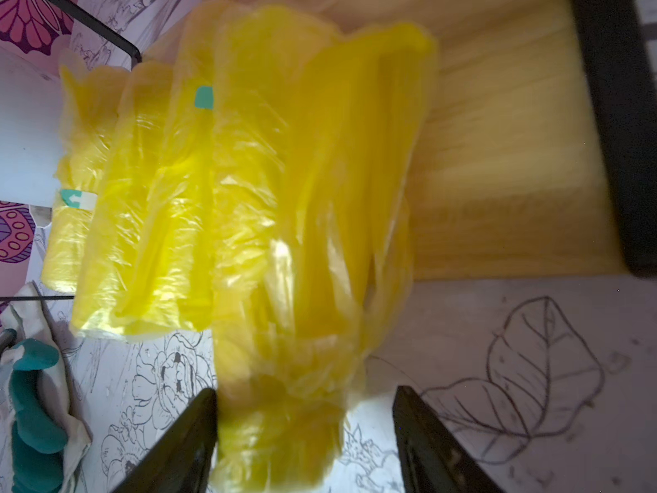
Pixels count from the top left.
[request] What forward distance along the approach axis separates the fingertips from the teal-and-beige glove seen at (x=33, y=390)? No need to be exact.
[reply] About 12 cm.
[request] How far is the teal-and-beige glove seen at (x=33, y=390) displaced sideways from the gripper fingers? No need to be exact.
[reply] Best guess: 26 cm to the left.
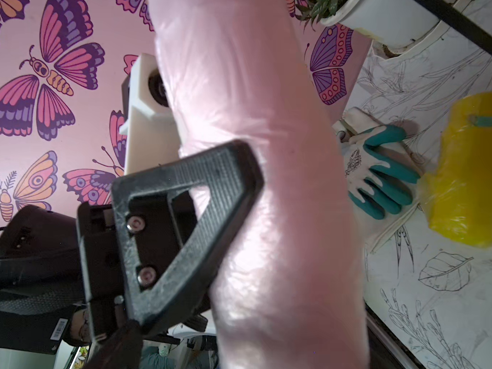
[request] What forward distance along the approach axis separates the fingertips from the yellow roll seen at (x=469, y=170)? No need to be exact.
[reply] About 16 cm.
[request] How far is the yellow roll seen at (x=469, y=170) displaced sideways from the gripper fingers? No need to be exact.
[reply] Best guess: 23 cm to the right.
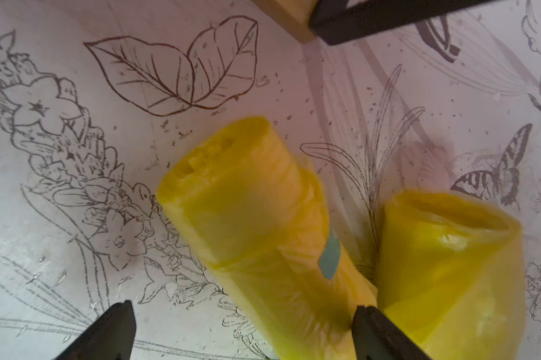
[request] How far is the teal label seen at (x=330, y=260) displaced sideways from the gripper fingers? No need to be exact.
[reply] Best guess: 3 cm to the right.
